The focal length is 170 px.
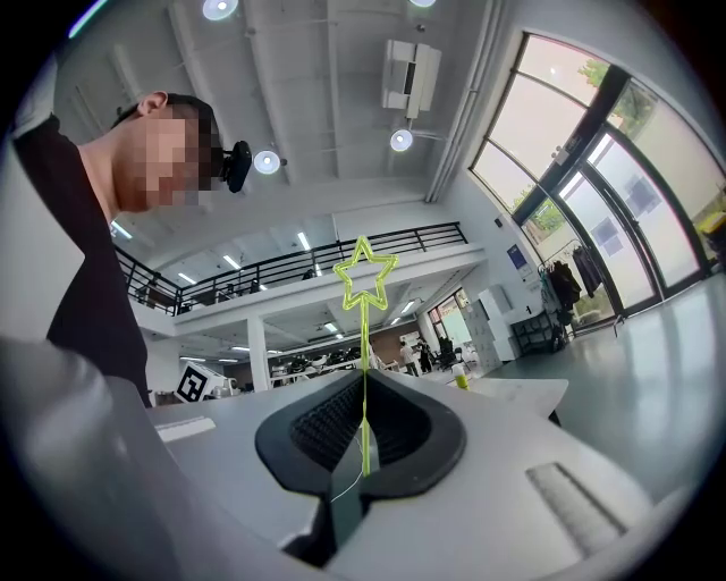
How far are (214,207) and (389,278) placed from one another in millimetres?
5734

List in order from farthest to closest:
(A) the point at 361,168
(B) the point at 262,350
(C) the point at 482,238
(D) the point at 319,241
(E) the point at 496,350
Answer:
(D) the point at 319,241 → (A) the point at 361,168 → (C) the point at 482,238 → (E) the point at 496,350 → (B) the point at 262,350

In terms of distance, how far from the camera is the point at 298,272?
4.03 meters

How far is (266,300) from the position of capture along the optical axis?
10.249 feet

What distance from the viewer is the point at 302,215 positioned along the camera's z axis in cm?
433.5

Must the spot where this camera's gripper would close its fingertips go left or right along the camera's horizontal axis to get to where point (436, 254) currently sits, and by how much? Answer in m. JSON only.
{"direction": "right", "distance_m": 1.563}

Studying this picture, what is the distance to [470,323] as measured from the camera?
4.20 metres

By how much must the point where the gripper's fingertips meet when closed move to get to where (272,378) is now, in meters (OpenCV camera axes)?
(-1.697, 1.648, 2.601)

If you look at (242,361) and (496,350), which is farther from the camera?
(242,361)

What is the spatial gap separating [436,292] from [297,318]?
4796mm

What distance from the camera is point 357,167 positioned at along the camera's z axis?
444.6cm

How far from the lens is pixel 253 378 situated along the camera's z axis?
8.418ft

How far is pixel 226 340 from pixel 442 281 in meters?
7.35

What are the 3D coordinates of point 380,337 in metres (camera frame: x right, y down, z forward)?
(0.707, 2.427, 7.852)

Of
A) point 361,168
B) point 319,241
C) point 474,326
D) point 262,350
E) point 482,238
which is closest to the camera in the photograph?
point 262,350

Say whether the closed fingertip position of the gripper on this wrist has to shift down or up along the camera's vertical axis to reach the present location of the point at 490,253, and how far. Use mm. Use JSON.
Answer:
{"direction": "up", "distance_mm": 827}

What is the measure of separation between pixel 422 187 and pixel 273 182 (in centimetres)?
456.5

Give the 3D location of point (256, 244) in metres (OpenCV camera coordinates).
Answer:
(-3.923, -1.500, 5.511)

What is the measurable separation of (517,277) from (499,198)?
1.82 metres

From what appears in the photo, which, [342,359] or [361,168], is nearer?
[342,359]

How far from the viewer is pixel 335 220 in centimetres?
441.4

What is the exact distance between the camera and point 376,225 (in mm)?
4359

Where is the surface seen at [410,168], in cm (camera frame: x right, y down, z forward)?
(140.7, -371.9, 471.9)

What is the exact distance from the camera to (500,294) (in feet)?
10.99

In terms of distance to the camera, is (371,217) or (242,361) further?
(242,361)

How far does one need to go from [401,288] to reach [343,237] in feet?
6.60

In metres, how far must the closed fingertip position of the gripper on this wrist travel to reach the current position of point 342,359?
3.19
